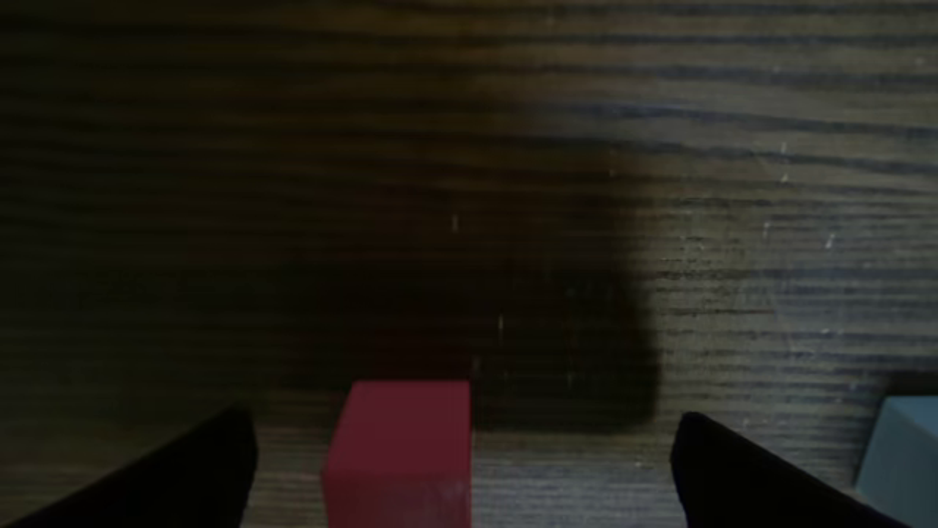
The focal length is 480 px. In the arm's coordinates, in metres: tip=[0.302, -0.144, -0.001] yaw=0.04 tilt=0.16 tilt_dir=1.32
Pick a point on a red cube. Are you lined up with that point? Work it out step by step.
Red cube: pixel (397, 446)
Spot straight below the gripper: (459, 441)
Offset right in the picture ≈ -0.012 m
Offset up in the picture ≈ 0.004 m
Picture right, in the arm's axes = (cos(yaw), sin(yaw)) = (cos(0.04), sin(0.04)) = (0.999, 0.040)
Picture up, in the arm's axes = (-sin(yaw), cos(yaw)) = (-0.040, 0.999)
Move = offset right × picture right + offset up × picture up = -0.012 × (0.999, 0.040) + 0.004 × (-0.040, 0.999) = (-0.012, 0.004) m
Target = tip + move = (0.302, -0.144) + (-0.012, 0.004) = (0.290, -0.140) m
Distance to move = √((-0.012)² + 0.004²) = 0.013 m
Lined up (within 0.02 m)? 0.013 < 0.02, so yes
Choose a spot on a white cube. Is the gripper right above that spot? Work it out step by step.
White cube: pixel (902, 455)
Spot straight below the gripper: (459, 441)
Offset right in the picture ≈ 0.092 m
Offset up in the picture ≈ -0.006 m
Picture right, in the arm's axes = (cos(yaw), sin(yaw)) = (cos(0.04), sin(0.04)) = (0.999, 0.040)
Picture up, in the arm's axes = (-sin(yaw), cos(yaw)) = (-0.040, 0.999)
Move = offset right × picture right + offset up × picture up = 0.092 × (0.999, 0.040) + (-0.006) × (-0.040, 0.999) = (0.092, -0.002) m
Target = tip + move = (0.302, -0.144) + (0.092, -0.002) = (0.394, -0.146) m
Distance to move = √(0.092² + (-0.002)²) = 0.092 m
Lined up (within 0.02 m)? 0.092 ≥ 0.02, so no
